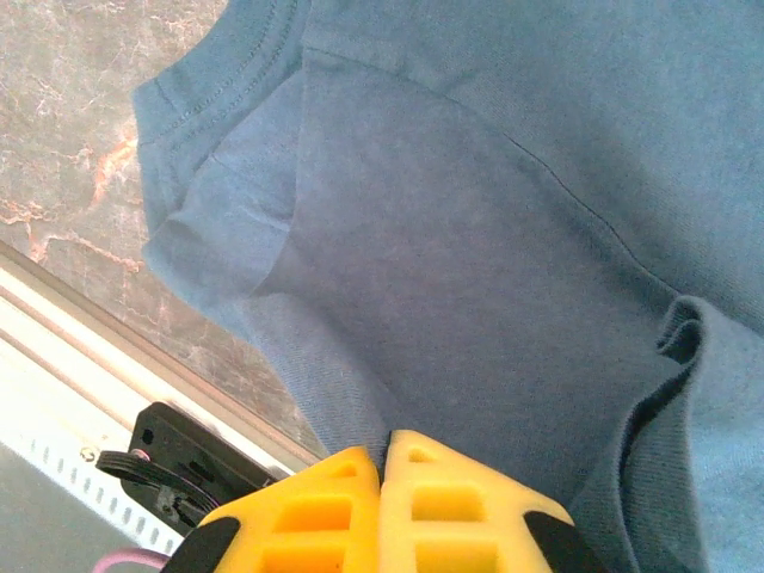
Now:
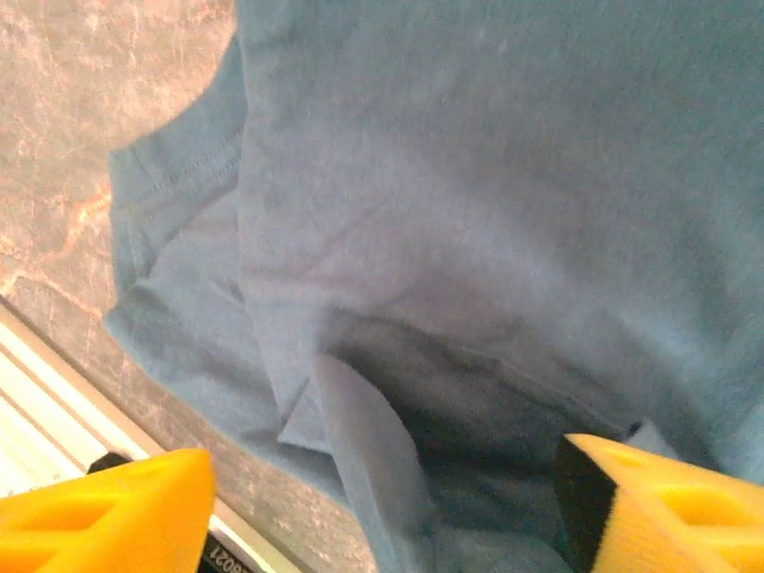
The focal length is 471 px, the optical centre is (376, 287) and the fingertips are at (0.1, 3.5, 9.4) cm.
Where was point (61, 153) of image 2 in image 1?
[82, 106]
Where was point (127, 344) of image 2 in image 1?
[167, 275]
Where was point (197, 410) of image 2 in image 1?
[238, 335]
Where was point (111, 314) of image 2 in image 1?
[149, 248]
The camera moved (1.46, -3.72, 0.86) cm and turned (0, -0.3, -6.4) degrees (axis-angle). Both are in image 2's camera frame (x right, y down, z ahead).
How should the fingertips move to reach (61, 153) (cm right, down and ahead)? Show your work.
In image 1: (82, 106)
Lens distortion: small
Corrected for the turn = (82, 106) rotated by (0, 0.3, 6.4) degrees = (107, 75)
Disparity in y = 75 - 153 = -78 px
Pixels from centre = 75 - 287 = -212 px
Depth = (focal length * move down - pixels from centre * move ahead) / disparity = (471 * (-3.72) - (-212) * 0.86) / (-78) = (-1752.12 - (-182.32)) / (-78) = -1569.8 / (-78) = 20.1 cm
Right of the camera: about -13.6 cm
Down from the camera: about -5.8 cm
From the fingertips = (right, down, depth) - fingertips = (-13.6, -5.8, 20.1) - (0.1, 3.5, 9.4) = (-13.7, -9.3, 10.7) cm
Between the fingers? no
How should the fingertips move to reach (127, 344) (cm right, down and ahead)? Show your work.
In image 1: (167, 275)
Lens distortion: small
Corrected for the turn = (167, 275) rotated by (0, 0.3, 6.4) degrees = (173, 252)
Disparity in y = 252 - 344 = -92 px
Pixels from centre = 252 - 287 = -35 px
Depth = (focal length * move down - pixels from centre * move ahead) / disparity = (471 * (-3.72) - (-35) * 0.86) / (-92) = (-1752.12 - (-30.1)) / (-92) = -1722.02 / (-92) = 18.7 cm
Right of the camera = (x - centre x) * depth / focal length = (127 - 376) * 18.7 / 471 = -9.9 cm
Down from the camera = (y - centre y) * depth / focal length = (344 - 287) * 18.7 / 471 = 2.3 cm
From the fingertips = (right, down, depth) - fingertips = (-9.9, 2.3, 18.7) - (0.1, 3.5, 9.4) = (-10.0, -1.2, 9.3) cm
Between the fingers? no
